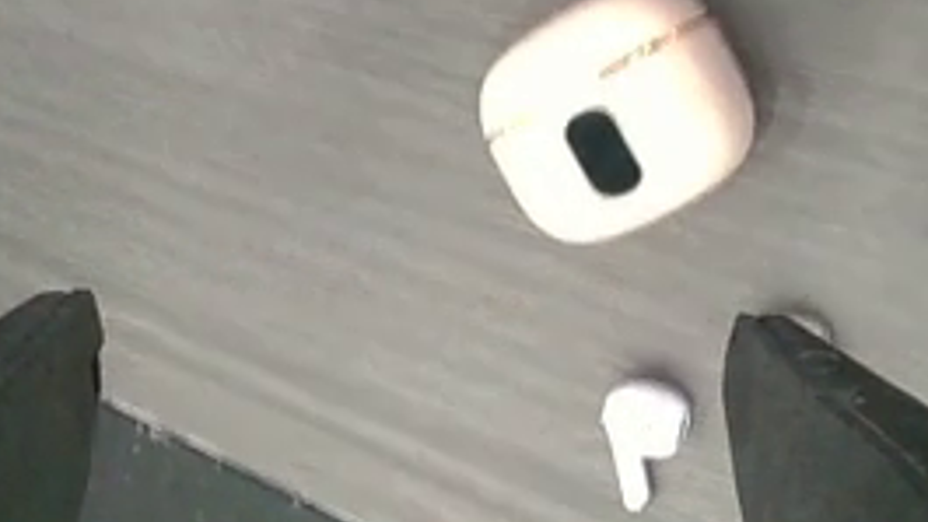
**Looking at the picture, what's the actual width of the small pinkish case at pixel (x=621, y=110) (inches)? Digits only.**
2.1

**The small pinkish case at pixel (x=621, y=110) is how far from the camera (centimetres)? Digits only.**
25.8

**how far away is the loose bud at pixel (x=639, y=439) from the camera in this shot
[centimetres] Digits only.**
28.8

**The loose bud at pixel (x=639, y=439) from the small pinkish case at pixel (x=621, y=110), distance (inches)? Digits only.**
2.9

